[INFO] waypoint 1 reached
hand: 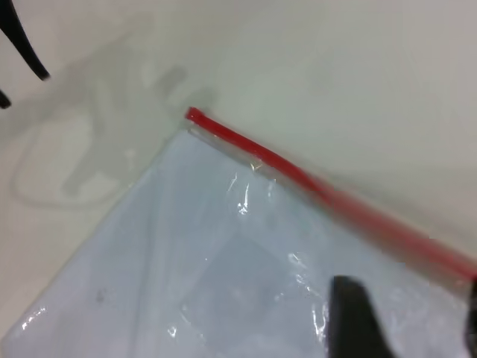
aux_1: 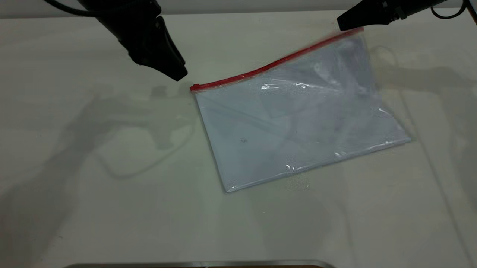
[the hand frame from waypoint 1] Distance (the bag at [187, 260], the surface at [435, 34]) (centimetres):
22.3
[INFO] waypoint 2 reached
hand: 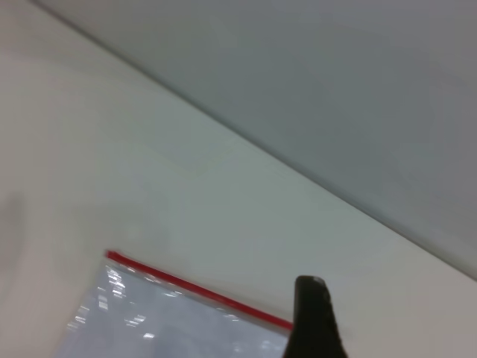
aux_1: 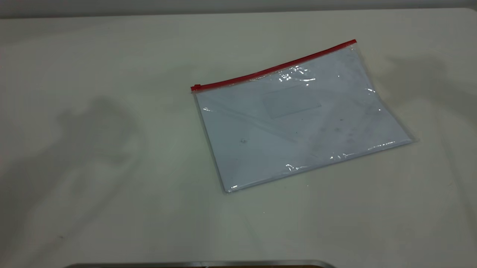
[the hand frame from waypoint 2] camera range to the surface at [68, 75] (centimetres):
79.6
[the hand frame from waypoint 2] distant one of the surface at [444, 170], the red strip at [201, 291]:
red strip at [201, 291]
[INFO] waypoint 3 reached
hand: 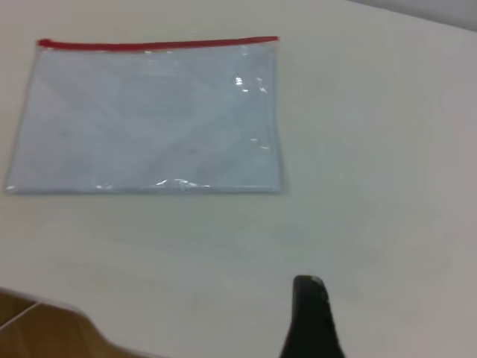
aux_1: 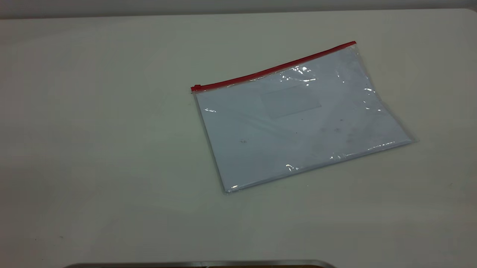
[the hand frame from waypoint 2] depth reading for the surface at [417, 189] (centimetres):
49.8
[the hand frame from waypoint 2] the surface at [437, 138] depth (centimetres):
40.9
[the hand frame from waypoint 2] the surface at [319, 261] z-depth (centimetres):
58.8
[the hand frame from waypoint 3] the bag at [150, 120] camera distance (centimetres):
56.7
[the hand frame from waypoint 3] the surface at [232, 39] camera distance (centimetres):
64.9
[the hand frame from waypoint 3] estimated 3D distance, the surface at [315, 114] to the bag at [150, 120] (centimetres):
21.4
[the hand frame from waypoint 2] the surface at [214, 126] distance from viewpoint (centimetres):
71.2
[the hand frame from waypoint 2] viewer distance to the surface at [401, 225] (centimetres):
58.6
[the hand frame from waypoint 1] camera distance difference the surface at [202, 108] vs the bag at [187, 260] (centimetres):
6.8
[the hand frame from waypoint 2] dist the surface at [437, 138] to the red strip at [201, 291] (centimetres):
33.7
